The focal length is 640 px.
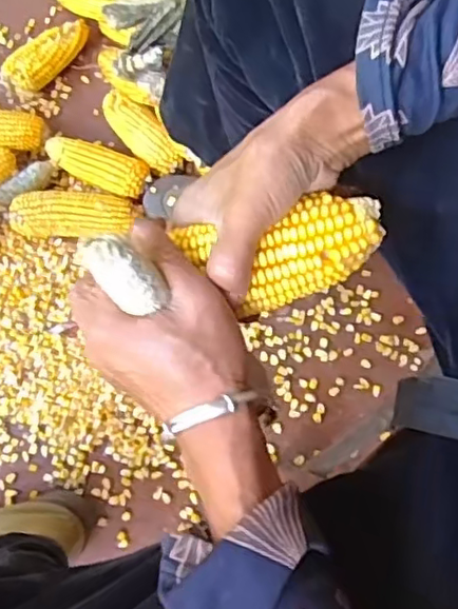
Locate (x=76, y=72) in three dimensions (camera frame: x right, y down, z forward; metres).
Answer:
(-0.208, -0.318, 0.831)

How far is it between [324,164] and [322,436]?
503mm

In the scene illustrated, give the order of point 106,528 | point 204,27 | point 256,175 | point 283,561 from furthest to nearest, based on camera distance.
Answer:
1. point 106,528
2. point 204,27
3. point 256,175
4. point 283,561

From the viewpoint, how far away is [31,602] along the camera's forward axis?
13.16 inches

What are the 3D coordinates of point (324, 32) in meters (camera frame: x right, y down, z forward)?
(0.055, -0.158, 0.356)

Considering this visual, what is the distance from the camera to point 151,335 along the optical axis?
1.039ft

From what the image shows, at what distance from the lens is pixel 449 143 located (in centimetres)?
36.6

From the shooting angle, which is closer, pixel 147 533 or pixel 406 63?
pixel 406 63

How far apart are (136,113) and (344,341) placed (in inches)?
15.19

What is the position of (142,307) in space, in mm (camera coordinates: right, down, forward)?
(-43, 0, 320)

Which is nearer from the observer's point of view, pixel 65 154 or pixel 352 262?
pixel 352 262

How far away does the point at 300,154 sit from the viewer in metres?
0.328

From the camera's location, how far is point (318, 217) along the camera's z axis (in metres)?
0.337

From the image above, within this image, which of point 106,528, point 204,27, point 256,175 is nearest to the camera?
point 256,175

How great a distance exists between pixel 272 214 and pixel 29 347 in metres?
0.515

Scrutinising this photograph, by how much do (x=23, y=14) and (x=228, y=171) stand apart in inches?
26.40

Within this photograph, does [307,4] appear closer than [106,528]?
Yes

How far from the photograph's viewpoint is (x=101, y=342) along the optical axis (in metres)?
0.329

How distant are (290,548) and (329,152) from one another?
0.194 meters

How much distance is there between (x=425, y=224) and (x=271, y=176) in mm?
128

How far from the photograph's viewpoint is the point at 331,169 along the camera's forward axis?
350 mm

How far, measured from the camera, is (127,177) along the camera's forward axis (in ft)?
2.534

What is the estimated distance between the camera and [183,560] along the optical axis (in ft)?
1.015
